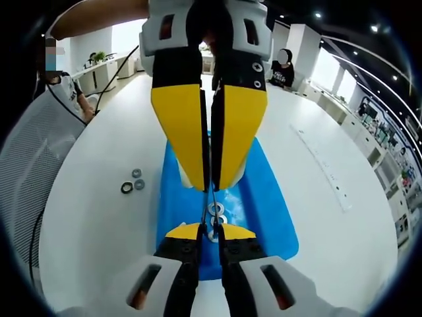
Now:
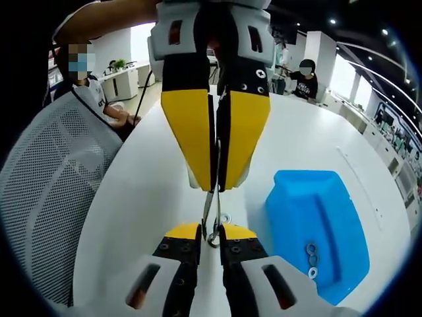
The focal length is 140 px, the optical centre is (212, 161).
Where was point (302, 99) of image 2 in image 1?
[278, 87]
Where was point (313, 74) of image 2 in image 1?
[290, 63]
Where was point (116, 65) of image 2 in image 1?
[96, 57]
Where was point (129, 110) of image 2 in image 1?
[106, 102]
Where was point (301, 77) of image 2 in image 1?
[277, 66]
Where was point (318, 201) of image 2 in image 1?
hidden
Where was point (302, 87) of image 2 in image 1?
[278, 76]
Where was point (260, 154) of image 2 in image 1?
hidden
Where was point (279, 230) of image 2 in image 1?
[171, 182]
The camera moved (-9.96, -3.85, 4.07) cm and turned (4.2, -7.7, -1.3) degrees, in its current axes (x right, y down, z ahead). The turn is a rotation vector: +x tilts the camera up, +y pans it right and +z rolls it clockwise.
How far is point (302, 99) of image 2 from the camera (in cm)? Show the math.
In image 1: (278, 87)
Lens distortion: too large to triangulate
Depth by eye ≈ 157.4 cm
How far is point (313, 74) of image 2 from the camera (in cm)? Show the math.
In image 1: (290, 63)
Lens distortion: too large to triangulate
Depth by eye ≈ 126.6 cm
